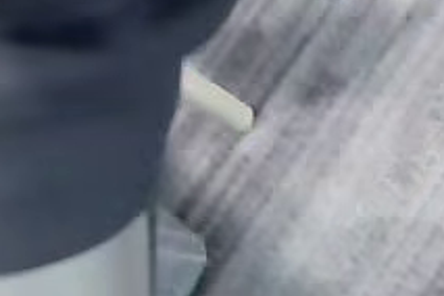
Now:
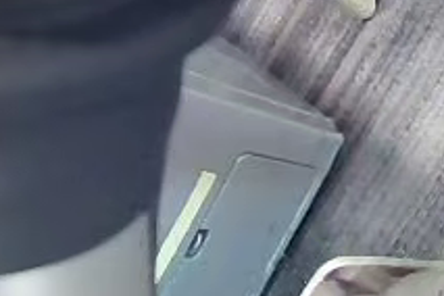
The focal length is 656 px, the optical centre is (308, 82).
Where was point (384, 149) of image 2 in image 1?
[250, 269]
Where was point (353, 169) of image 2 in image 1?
[218, 291]
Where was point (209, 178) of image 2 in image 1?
out of view
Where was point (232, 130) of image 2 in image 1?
hidden
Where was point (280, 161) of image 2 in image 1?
hidden
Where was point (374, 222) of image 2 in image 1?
out of view
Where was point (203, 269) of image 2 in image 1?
out of view
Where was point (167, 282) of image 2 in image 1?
out of view
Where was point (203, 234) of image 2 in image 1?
out of view
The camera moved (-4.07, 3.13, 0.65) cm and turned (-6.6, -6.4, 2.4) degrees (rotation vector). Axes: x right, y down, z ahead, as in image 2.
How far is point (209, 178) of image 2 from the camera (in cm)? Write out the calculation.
Same point in image 1: out of view, so can't triangulate
Depth ≈ 42.2 cm
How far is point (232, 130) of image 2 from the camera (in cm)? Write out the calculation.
Same point in image 1: hidden, so can't triangulate
Depth ≈ 41.8 cm
